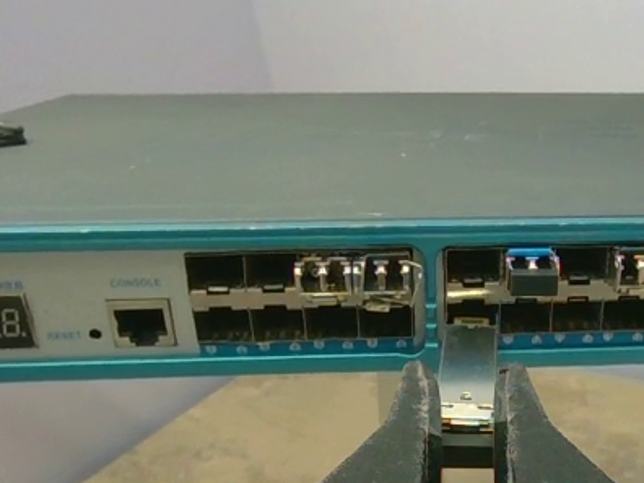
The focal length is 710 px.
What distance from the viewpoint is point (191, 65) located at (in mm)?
760

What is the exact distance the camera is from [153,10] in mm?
728

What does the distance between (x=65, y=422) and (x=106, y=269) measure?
543 mm

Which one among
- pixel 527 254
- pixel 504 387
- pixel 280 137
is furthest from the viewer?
pixel 280 137

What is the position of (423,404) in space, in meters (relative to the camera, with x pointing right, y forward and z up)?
(0.018, 0.121, -0.028)

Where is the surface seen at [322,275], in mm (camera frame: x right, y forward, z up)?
(1, 179, -9)

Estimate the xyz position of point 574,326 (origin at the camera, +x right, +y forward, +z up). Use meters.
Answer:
(0.068, 0.181, -0.022)

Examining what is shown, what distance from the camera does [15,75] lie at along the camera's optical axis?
0.640m

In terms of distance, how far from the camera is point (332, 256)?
0.593ft

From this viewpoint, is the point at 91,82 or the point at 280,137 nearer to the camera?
the point at 280,137

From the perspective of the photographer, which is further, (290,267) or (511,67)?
(511,67)

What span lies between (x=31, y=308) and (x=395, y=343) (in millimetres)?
92

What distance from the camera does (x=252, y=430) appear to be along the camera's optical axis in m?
0.685

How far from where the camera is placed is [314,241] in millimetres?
179

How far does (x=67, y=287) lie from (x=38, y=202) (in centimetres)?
3.4

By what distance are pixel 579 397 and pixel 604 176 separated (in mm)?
450

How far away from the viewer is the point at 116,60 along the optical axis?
0.703 meters

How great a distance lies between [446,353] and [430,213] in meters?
0.041

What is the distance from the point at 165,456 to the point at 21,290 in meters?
0.527

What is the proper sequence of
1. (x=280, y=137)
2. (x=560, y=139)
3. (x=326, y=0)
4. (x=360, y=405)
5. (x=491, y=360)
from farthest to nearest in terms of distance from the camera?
(x=326, y=0)
(x=360, y=405)
(x=280, y=137)
(x=560, y=139)
(x=491, y=360)

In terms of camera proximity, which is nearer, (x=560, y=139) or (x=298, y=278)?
(x=298, y=278)

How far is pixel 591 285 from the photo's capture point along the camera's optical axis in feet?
0.575

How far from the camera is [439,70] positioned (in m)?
0.687
